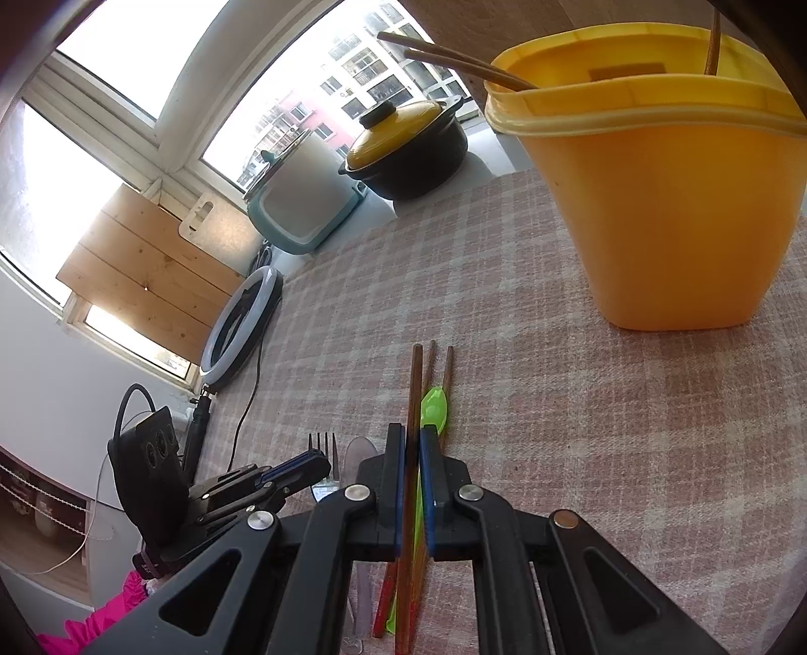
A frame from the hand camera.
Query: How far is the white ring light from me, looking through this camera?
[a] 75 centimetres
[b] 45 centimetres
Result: b
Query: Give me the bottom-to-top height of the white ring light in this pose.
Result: 4 centimetres
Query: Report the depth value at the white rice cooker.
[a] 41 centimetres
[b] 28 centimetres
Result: a
